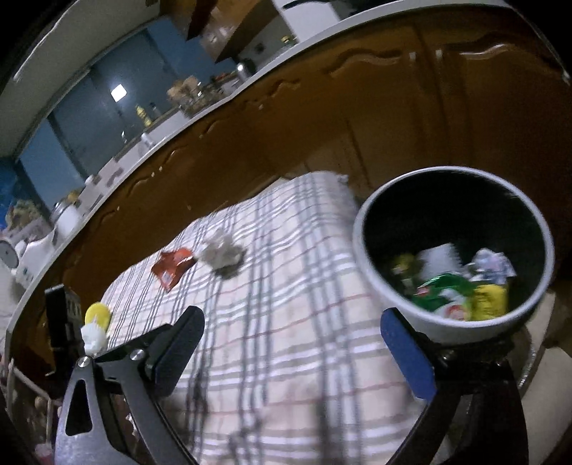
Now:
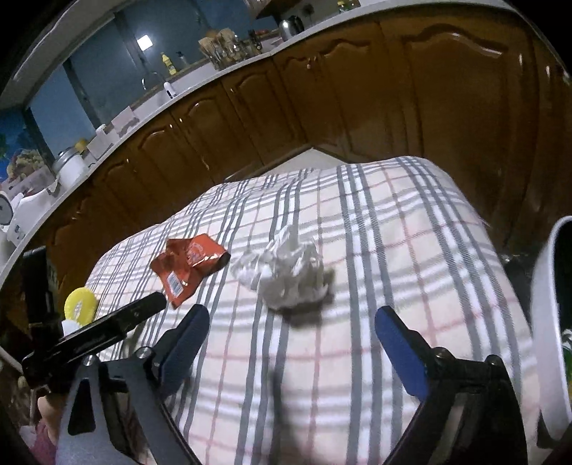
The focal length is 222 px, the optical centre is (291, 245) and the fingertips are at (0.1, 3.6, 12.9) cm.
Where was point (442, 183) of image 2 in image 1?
[318, 185]
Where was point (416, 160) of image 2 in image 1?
[310, 175]
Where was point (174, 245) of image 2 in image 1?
[165, 255]
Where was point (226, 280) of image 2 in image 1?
[196, 269]
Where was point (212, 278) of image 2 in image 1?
[188, 271]
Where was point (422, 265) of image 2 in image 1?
[288, 234]
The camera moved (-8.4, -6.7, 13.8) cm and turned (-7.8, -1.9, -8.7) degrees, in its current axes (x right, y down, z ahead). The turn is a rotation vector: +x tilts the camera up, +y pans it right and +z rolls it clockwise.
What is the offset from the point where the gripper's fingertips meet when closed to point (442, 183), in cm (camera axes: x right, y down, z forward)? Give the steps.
Same point in image 1: (318, 185)
Lens distortion: too large to triangulate
Depth by eye: about 17.6 cm
Right of the camera: about 14.9 cm
Down from the camera: about -6.1 cm
From the fingertips = (right, down, depth) - fingertips = (14.9, -6.1, 17.6) - (0.1, 3.6, 12.9) = (14.8, -9.7, 4.7) cm
Between the fingers? no
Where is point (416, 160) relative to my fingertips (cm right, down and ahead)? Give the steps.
Same point in image 1: (310, 175)
Lens distortion: too large to triangulate
Depth by eye: about 21.7 cm
Right of the camera: about 14.8 cm
Down from the camera: about -9.9 cm
From the fingertips = (right, down, depth) - fingertips = (14.8, -9.9, 21.7) - (0.1, 3.6, 12.9) = (14.7, -13.5, 8.8) cm
Between the fingers? no
